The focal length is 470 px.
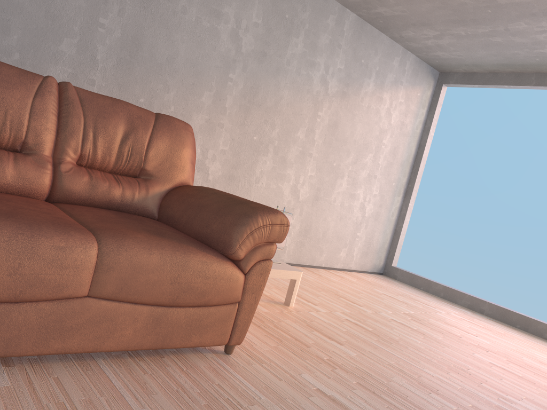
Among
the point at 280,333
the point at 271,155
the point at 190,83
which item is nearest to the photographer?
the point at 280,333

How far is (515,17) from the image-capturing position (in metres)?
3.68

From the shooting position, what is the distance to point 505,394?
97.3 inches

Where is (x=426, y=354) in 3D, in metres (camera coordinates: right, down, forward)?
(0.91, 0.89, 2.81)

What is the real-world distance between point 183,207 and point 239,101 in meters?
1.84

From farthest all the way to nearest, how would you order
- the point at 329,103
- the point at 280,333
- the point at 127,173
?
the point at 329,103 > the point at 280,333 > the point at 127,173

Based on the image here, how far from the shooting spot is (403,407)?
1966mm

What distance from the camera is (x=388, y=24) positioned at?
450cm

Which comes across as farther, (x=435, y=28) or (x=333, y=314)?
(x=435, y=28)

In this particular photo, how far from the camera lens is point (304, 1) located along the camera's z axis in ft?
13.3

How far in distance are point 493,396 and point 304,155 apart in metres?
2.62

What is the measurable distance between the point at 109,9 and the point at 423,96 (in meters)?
3.65

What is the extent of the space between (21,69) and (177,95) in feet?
4.98

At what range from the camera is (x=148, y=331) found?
1.72 metres

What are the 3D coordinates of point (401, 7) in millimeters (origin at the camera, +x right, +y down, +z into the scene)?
(1095, -1689, 4055)

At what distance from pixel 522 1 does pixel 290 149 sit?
6.88ft

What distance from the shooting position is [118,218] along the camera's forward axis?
6.38ft

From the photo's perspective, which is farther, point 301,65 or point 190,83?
point 301,65

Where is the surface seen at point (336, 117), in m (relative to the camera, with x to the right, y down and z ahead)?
(0.61, -0.85, 4.60)

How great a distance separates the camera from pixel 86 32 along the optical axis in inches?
118

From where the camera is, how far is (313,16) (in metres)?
4.15

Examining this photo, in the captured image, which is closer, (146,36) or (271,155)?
(146,36)

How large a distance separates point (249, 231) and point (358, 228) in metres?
3.43
